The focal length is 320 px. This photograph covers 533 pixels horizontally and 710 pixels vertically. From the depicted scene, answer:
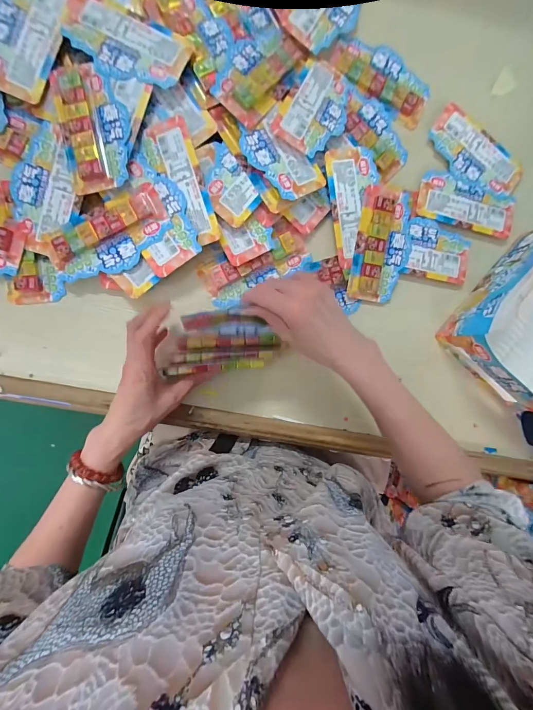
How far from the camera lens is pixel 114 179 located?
1.209ft

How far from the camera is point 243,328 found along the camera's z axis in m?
0.37

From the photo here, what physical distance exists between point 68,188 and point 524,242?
59.1 cm

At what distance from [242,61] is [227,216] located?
18.8 centimetres

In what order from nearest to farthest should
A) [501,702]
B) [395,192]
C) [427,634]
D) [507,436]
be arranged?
[501,702]
[427,634]
[395,192]
[507,436]

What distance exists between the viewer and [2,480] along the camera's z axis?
993mm

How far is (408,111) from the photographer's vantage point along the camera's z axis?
0.45 meters

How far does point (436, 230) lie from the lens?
1.483ft

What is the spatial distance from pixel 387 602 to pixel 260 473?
159 millimetres

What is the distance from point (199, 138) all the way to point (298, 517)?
42.7 centimetres

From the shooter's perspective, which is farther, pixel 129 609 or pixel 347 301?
pixel 347 301

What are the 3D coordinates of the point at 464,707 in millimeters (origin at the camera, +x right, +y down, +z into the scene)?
(91, 162, 149)

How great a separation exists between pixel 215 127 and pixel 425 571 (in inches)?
19.71

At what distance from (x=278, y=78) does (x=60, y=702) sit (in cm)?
56.3

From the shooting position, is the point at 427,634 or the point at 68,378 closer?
the point at 427,634

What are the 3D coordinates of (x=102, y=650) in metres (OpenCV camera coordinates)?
(-0.078, 0.139, 0.153)

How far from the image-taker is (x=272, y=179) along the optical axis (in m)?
0.39

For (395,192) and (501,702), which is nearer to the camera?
(501,702)

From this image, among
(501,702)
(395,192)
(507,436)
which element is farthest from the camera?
(507,436)

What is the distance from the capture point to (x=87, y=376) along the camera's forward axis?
15.63 inches

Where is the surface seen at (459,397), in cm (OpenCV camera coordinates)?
(28.9, 6.4, 48.8)

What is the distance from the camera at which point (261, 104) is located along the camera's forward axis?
0.39 meters

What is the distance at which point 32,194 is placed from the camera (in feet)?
1.23
